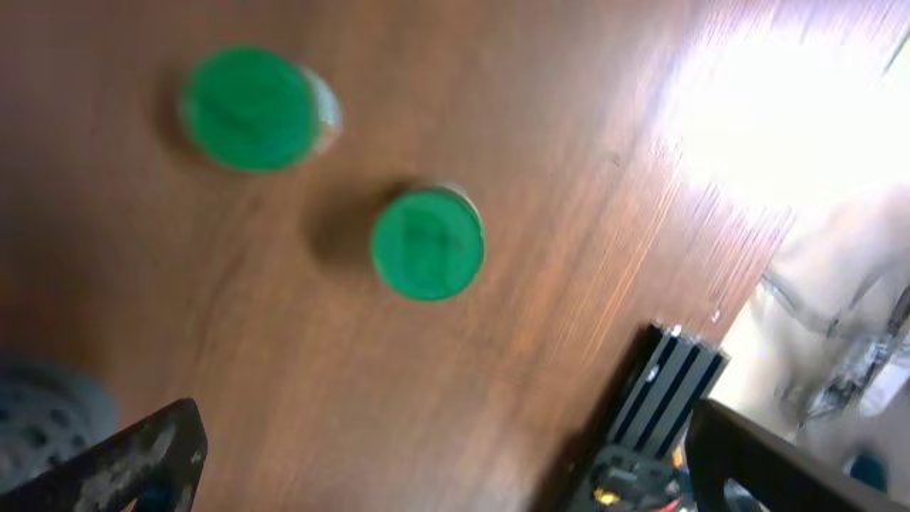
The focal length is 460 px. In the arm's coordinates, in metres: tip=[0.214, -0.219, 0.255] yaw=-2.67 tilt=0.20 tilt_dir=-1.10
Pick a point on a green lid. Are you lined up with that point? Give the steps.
Green lid: pixel (428, 232)
Spot straight below the gripper: (452, 244)
Gap right in the picture ≈ -0.013 m
Gap up in the picture ≈ 0.008 m
Picture right, in the arm's axes = (cos(yaw), sin(yaw)) = (cos(-2.67), sin(-2.67)) = (-0.891, -0.454)
Picture up, in the arm's axes = (-sin(yaw), cos(yaw)) = (0.454, -0.891)
Move = gap right × picture right + gap up × picture up = -0.013 × (-0.891, -0.454) + 0.008 × (0.454, -0.891) = (0.015, -0.001) m
Goal = tip + move = (0.214, -0.219) + (0.015, -0.001) = (0.229, -0.220) m
Length of the move = √(0.015² + (-0.001)²) = 0.015 m
Lined up (within 0.02 m)? 0.015 < 0.02, so yes
